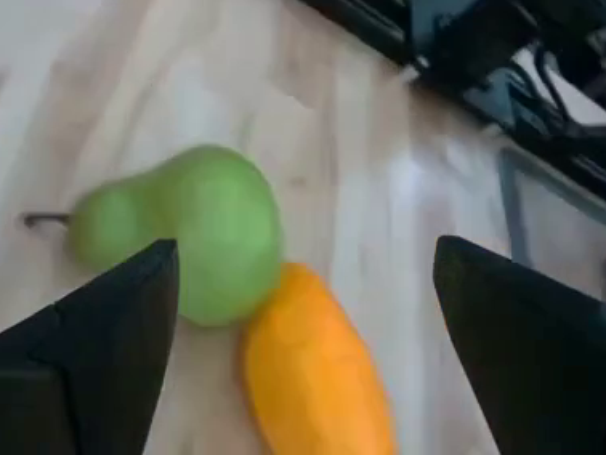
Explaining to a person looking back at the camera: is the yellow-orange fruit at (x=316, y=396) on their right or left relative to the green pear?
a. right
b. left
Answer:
b
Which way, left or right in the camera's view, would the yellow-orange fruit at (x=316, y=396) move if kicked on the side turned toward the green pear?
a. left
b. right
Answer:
b
